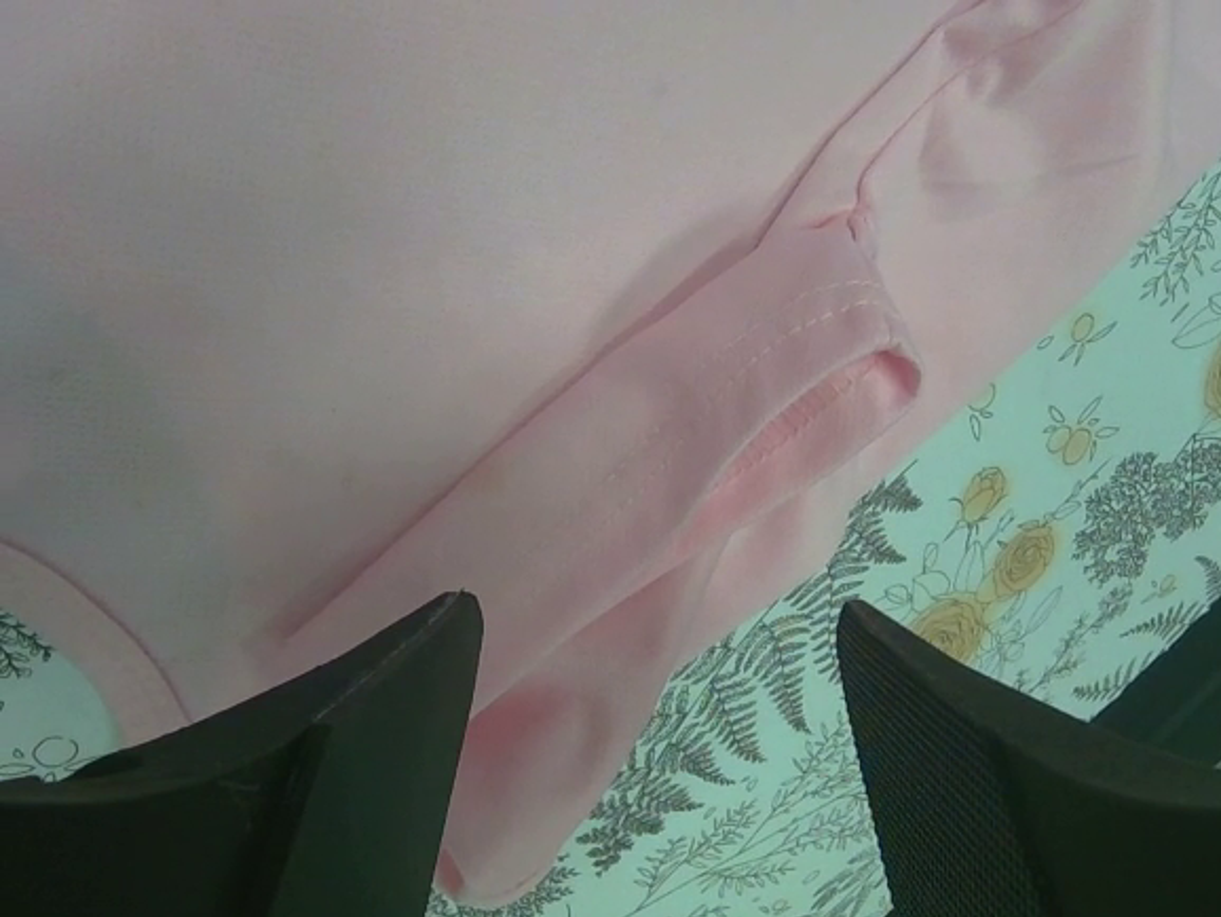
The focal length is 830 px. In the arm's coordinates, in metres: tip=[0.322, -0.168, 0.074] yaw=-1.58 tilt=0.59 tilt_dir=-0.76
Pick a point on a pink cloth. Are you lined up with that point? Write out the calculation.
Pink cloth: at (546, 307)
Spot straight below the gripper: (584, 531)
Offset right in the image ~ 0.001 m
Offset up in the image ~ 0.044 m
Image right, in the arm's axes = (cos(yaw), sin(yaw)) = (cos(-1.58), sin(-1.58)) = (-0.009, -1.000)
Image up, in the arm's axes = (-sin(yaw), cos(yaw)) = (1.000, -0.009)
Move = offset right * image right + offset up * image up = 0.001 * (-0.009, -1.000) + 0.044 * (1.000, -0.009) = (0.044, -0.001) m
Target = tip + move = (0.322, -0.168) + (0.044, -0.001) = (0.366, -0.169) m
Distance to move = sqrt(0.044**2 + (-0.001)**2) = 0.044 m
Lined up (within 0.02 m)? 0.044 >= 0.02, so no
